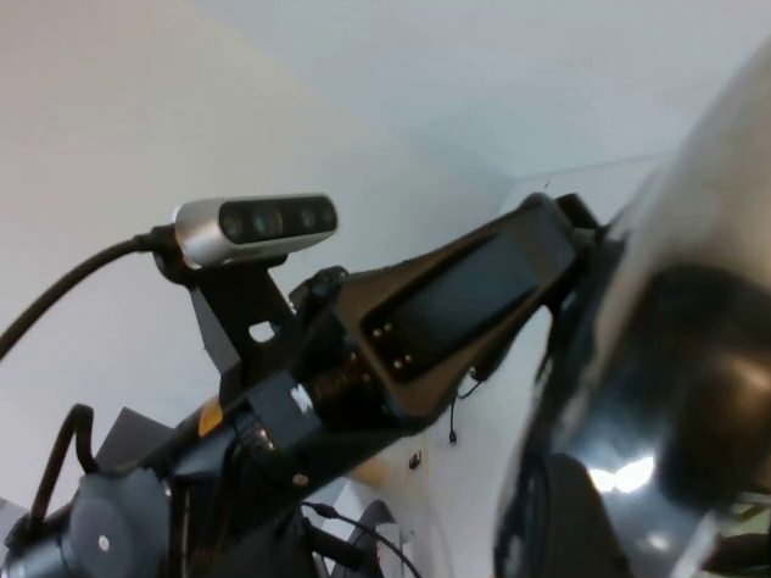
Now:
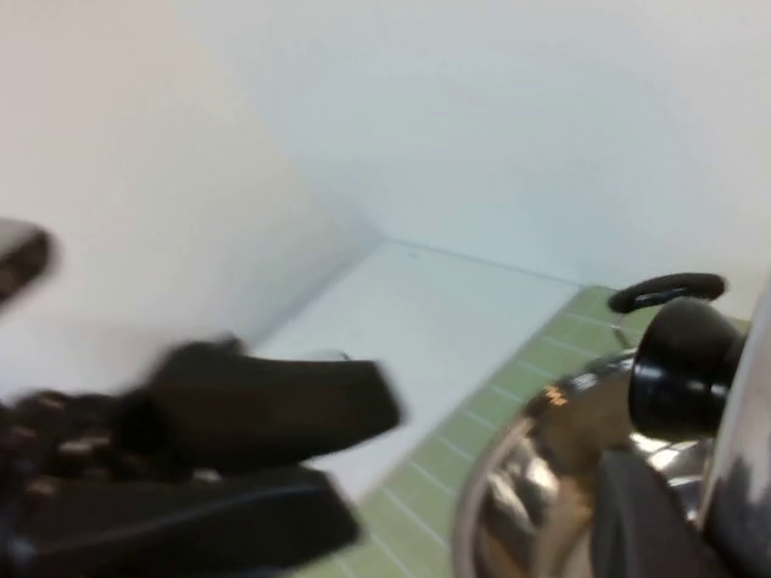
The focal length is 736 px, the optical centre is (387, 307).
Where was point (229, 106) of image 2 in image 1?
[332, 117]
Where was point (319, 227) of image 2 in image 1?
[453, 196]
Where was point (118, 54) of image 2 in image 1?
[223, 110]
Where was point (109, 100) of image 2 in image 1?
[229, 154]
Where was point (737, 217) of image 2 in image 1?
out of view
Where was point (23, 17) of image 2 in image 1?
[136, 111]
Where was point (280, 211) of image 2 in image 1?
[412, 195]
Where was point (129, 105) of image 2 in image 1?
[248, 151]
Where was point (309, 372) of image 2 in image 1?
moved
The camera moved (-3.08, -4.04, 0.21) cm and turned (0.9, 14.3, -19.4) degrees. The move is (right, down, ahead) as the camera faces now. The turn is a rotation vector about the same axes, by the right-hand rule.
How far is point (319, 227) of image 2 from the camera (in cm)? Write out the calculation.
In image 1: (453, 196)
Lens distortion: small
With the camera's turn undone = (453, 196) rotated by (-0.9, -14.3, 19.4) degrees = (303, 205)
Shift in y = 205 − 227 = -22 px
Pixels from centre = 205 − 307 = -102 px
Depth = (focal length × move down − pixels from centre × move ahead) / shift = (736 × (-4.04) − (-102) × 0.21) / (-22) = (-2973.44 − (-21.42)) / (-22) = -2952.02 / (-22) = 134.2 cm
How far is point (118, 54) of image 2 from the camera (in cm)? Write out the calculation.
In image 1: (223, 110)
Lens distortion: small
With the camera's turn undone = (223, 110) rotated by (-0.9, -14.3, 19.4) degrees = (102, 28)
Shift in y = 28 − 54 = -26 px
Pixels from centre = 28 − 307 = -279 px
Depth = (focal length × move down − pixels from centre × move ahead) / shift = (736 × (-4.04) − (-279) × 0.21) / (-26) = (-2973.44 − (-58.59)) / (-26) = -2914.85 / (-26) = 112.1 cm
